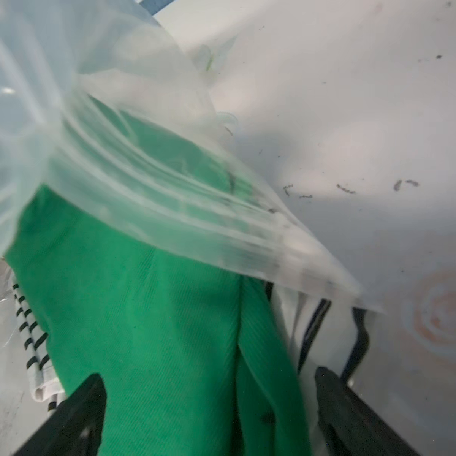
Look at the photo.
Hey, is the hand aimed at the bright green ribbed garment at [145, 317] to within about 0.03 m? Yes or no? no
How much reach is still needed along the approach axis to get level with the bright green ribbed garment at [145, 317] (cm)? 5.1
